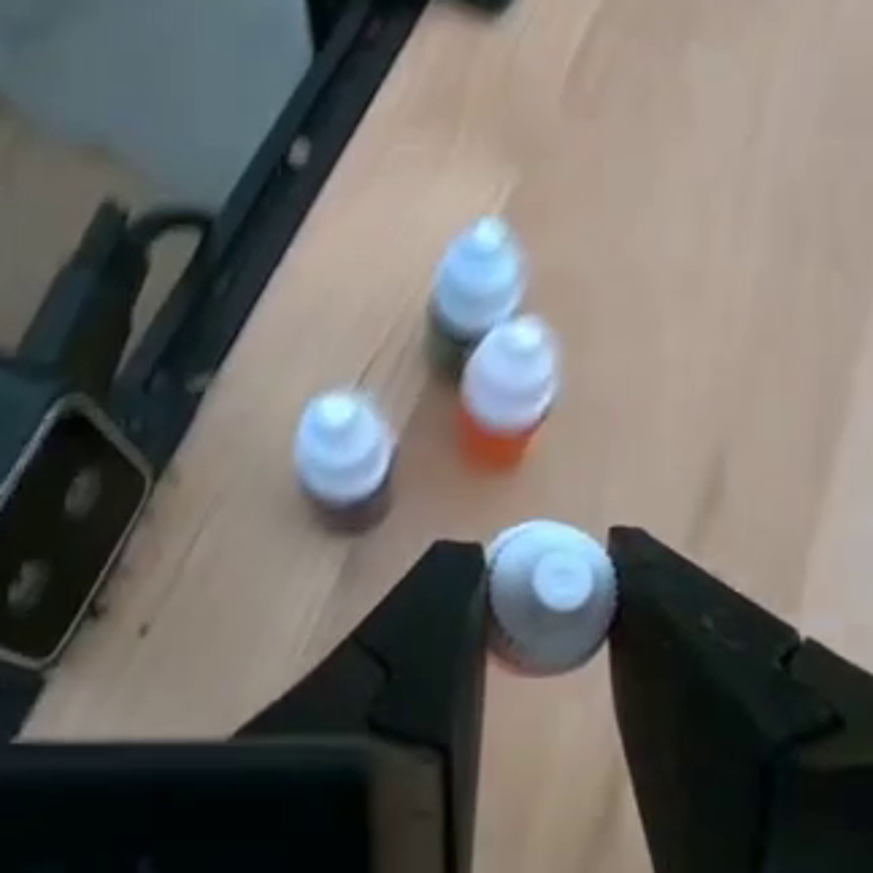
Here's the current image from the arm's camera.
How far should the white cap @ (552, 574) move left/right, up/down and forward/back, in the camera's frame, to reach where the small white-capped bottle @ (512, 379) is? [metres] A rough figure will do. Use signs: + is right and down and forward.
Answer: 0.00, -0.02, 0.07
Hey, can you tell me if the small white-capped bottle is wider than 0.03 m?
Answer: No.
